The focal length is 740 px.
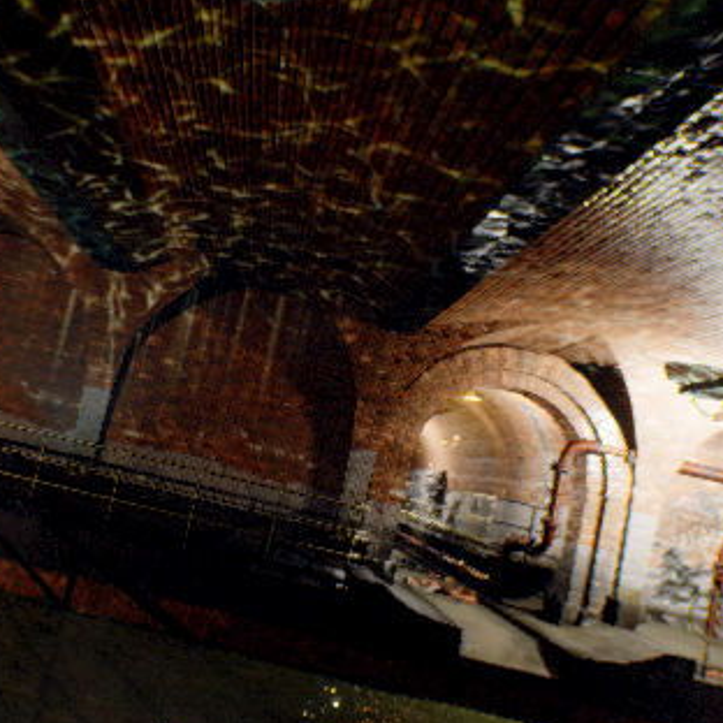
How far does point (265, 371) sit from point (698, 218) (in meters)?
7.99

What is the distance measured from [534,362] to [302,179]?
7401 mm

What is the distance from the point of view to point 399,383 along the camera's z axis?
44.5 ft

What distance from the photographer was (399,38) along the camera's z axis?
5301 mm

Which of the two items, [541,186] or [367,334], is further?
[367,334]

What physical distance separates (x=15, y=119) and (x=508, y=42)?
4511 millimetres

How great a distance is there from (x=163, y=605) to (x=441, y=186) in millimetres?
7406

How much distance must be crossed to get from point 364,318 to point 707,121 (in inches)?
307

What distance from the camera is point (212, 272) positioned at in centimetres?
1271

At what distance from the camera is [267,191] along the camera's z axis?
8796mm

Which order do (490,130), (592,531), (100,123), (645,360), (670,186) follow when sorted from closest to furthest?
1. (490,130)
2. (670,186)
3. (100,123)
4. (645,360)
5. (592,531)

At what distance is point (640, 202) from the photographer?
7055 millimetres

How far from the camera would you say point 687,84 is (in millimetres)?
4688

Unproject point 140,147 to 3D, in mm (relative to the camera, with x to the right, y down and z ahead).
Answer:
(-2404, -2314, 7755)

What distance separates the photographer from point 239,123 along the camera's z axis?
281 inches

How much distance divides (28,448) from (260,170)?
7837 millimetres

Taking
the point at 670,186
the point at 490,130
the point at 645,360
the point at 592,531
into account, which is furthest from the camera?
the point at 592,531

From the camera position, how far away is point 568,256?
874 cm

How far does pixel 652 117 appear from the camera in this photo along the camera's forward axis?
5079 millimetres

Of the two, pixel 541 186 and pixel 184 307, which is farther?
pixel 184 307

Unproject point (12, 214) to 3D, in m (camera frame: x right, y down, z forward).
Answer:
(-5.82, -2.47, 11.59)

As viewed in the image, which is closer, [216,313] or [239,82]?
[239,82]

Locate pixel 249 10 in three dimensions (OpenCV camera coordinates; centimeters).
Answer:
(-83, -251, 532)
